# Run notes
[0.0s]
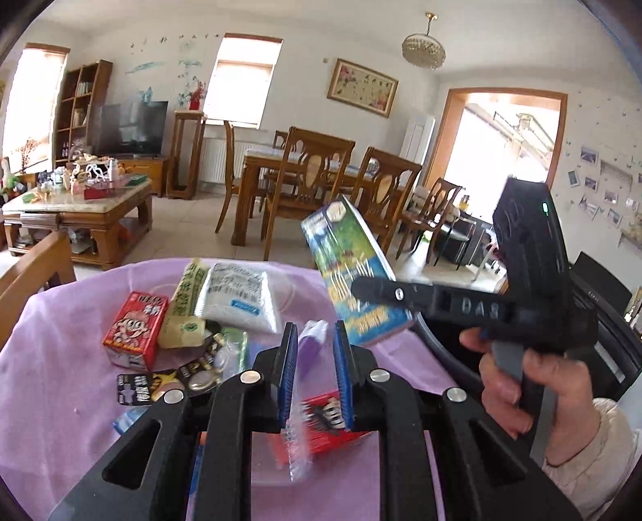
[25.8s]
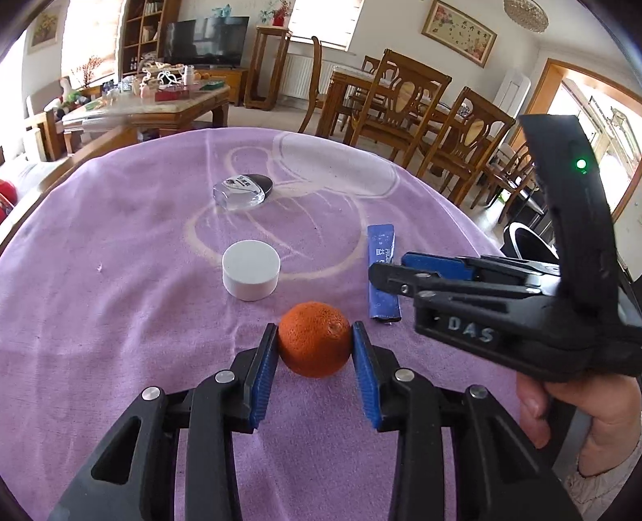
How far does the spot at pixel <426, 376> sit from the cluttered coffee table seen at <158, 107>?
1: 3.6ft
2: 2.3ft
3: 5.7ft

3

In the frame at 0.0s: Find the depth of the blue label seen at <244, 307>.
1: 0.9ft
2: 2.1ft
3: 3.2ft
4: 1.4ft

1

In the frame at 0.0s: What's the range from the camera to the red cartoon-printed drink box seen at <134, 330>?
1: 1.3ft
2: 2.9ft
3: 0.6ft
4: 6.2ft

3

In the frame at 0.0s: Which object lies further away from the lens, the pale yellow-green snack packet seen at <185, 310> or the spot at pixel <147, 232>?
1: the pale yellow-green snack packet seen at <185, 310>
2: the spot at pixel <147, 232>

2

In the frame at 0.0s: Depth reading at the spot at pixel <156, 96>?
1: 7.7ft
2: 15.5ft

1

